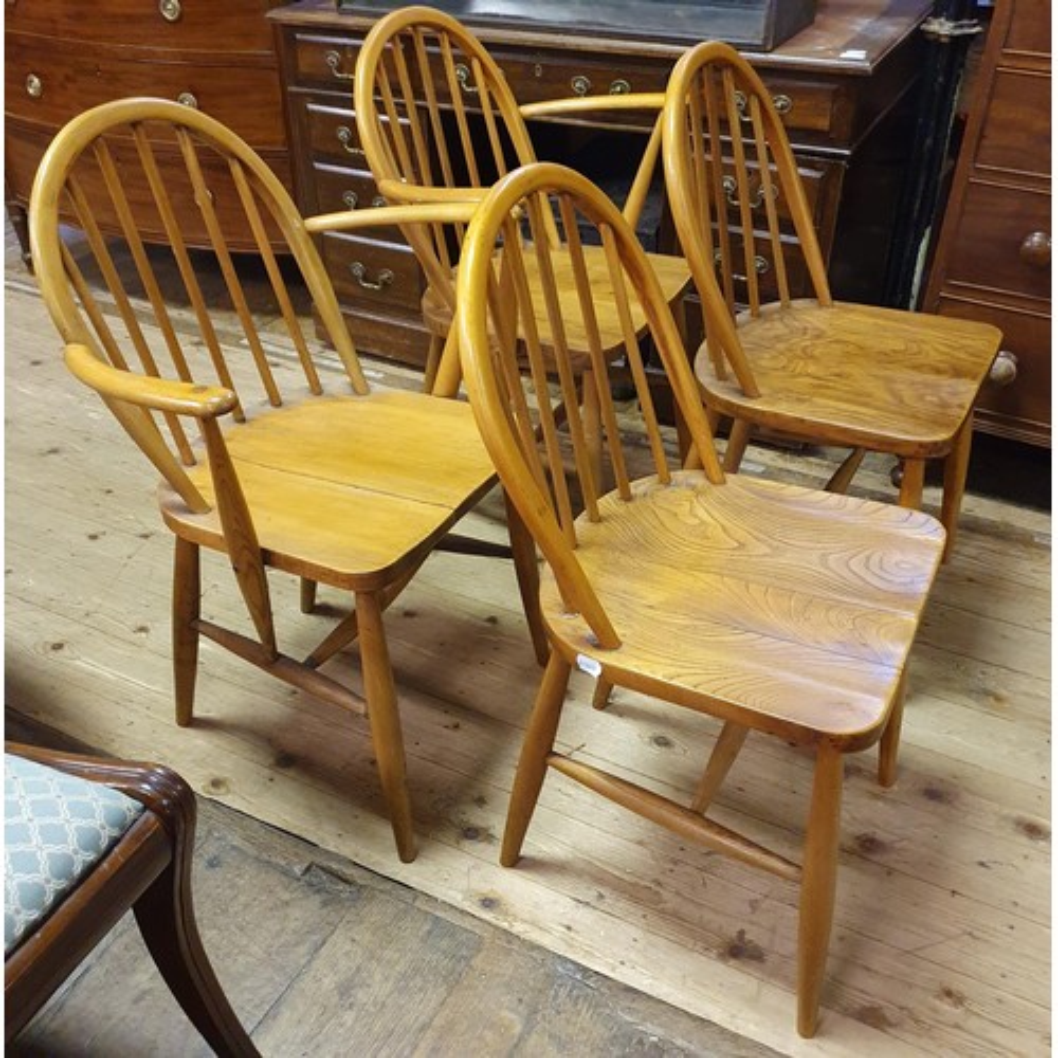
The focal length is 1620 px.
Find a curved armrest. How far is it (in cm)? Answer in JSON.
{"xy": [147, 388], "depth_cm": 163.8}
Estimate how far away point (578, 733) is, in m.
2.102
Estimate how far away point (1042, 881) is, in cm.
189.6
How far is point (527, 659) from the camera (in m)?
2.241
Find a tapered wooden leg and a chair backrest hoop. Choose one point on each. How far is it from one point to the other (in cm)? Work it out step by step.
Tapered wooden leg: at (817, 883), depth ≈ 163.1 cm
Chair backrest hoop: at (513, 333), depth ≈ 177.2 cm
Difference across the image ≈ 64.9 cm
Depth difference = 177.2 - 163.1 = 14.1 cm
Straight-line distance = √(difference across the image² + depth difference²) = √(64.9² + 14.1²) = 66.4 cm
